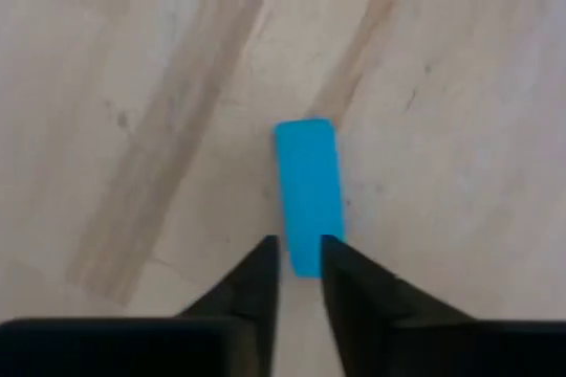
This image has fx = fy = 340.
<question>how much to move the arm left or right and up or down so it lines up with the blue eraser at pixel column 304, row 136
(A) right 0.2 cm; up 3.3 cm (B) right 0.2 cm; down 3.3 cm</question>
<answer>(A) right 0.2 cm; up 3.3 cm</answer>
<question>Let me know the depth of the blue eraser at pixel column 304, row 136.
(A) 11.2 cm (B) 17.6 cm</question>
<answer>(A) 11.2 cm</answer>
